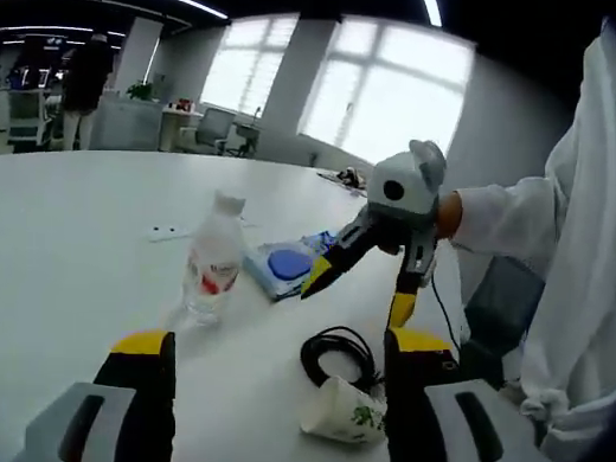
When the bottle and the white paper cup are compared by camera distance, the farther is the bottle.
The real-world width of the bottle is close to 57 mm.
